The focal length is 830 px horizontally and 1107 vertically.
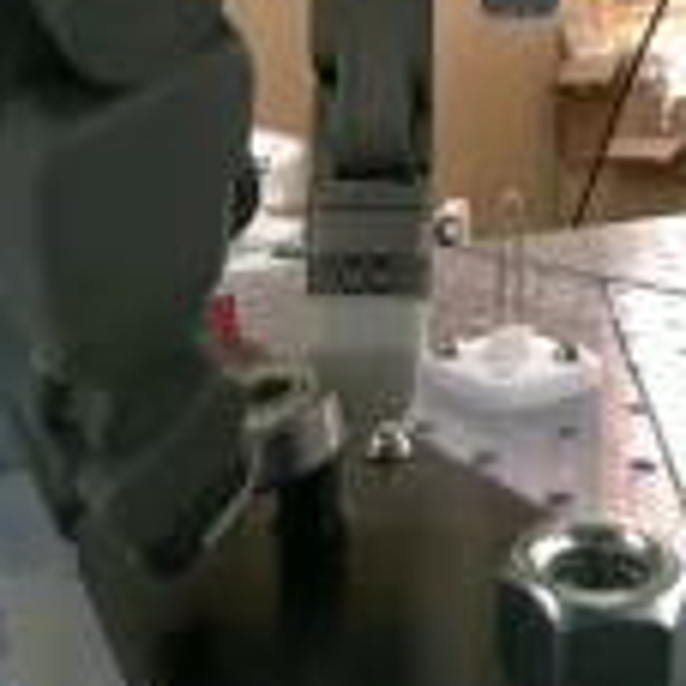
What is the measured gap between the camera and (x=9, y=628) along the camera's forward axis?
0.456 feet

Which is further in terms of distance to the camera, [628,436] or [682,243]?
[682,243]

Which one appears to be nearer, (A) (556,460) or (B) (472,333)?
(A) (556,460)

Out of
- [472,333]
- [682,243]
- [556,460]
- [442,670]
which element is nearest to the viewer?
[442,670]

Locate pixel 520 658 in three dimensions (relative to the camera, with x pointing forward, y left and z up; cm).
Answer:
(8.0, -1.7, -2.3)

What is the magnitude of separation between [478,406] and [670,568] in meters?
0.132

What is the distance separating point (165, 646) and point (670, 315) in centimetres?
22.9

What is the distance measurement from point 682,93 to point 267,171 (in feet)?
7.179

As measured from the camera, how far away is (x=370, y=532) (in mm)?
138

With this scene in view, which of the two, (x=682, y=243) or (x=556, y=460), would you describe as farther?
(x=682, y=243)

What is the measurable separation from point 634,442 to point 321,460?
86 mm

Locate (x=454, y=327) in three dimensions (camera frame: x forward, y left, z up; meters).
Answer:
(0.293, -0.040, 0.004)

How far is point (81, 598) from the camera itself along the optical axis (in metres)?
0.144

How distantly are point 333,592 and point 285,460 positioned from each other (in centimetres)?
1.7

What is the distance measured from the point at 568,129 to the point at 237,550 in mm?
3395

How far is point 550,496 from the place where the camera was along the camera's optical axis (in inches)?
6.34

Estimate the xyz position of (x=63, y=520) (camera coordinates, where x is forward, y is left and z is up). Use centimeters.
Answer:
(16.1, 5.0, -2.4)

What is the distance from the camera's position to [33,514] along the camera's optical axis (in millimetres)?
179

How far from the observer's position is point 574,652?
74 mm

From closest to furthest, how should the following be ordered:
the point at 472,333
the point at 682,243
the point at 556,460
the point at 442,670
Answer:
1. the point at 442,670
2. the point at 556,460
3. the point at 472,333
4. the point at 682,243

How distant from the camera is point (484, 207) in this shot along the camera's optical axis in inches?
125.88

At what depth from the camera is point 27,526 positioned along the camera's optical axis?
0.174 m

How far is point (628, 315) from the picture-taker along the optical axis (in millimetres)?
293
